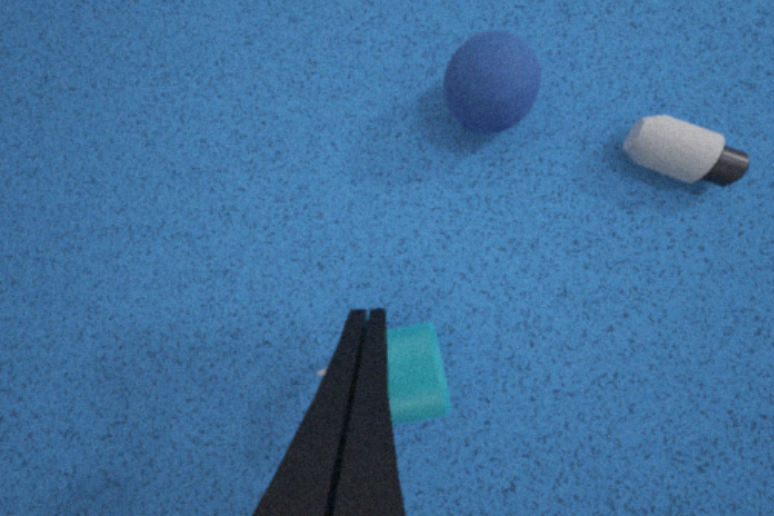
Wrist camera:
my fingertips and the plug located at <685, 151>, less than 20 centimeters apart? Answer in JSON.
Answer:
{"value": true}
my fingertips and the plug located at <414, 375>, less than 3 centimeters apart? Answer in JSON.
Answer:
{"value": false}
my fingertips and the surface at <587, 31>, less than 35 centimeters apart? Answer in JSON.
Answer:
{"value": true}
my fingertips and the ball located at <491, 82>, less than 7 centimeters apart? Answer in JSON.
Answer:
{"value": false}
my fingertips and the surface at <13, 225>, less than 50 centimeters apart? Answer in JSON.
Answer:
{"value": true}
